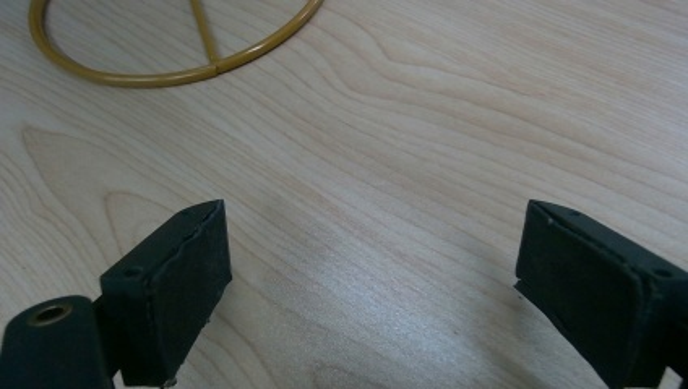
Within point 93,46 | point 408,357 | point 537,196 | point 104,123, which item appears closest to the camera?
point 408,357

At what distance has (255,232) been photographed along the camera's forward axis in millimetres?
119

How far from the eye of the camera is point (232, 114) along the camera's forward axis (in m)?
0.145

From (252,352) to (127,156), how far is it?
91mm

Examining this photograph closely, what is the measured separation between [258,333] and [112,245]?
6.0 centimetres

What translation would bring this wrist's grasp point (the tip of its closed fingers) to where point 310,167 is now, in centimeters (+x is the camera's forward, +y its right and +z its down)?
(1.9, -2.1, -1.6)

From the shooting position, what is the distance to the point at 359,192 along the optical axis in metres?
0.125

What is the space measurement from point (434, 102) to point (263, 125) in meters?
0.070

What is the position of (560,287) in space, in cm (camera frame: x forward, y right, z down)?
(7.6, 4.7, 2.0)

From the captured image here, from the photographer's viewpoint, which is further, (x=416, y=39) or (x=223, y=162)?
(x=416, y=39)

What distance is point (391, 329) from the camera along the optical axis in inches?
4.03

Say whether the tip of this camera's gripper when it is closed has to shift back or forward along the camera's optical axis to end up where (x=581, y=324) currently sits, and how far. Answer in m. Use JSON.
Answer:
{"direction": "back", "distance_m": 0.041}

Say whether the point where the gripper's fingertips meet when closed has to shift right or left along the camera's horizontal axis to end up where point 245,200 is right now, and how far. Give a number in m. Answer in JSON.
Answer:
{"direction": "left", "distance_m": 0.043}

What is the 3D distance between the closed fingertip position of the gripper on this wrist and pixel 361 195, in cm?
1.4

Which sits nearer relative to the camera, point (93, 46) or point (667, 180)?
point (667, 180)

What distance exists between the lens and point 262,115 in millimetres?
144

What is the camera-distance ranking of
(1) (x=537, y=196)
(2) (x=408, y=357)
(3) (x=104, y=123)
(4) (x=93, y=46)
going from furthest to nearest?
(4) (x=93, y=46) > (3) (x=104, y=123) > (1) (x=537, y=196) > (2) (x=408, y=357)

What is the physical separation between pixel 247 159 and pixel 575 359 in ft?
0.401

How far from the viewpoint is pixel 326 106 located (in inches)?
5.72

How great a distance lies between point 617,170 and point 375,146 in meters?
0.087

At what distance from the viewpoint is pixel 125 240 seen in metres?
0.119

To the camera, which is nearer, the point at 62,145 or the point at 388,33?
the point at 62,145

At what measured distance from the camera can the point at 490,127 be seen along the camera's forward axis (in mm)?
137

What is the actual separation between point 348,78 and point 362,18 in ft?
0.134

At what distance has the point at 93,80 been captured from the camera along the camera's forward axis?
15.6 centimetres

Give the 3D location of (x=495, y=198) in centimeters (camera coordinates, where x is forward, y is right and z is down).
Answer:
(12.2, 5.3, 0.2)

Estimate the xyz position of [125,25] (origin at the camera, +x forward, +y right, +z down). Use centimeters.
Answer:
(17.7, -11.0, -8.6)
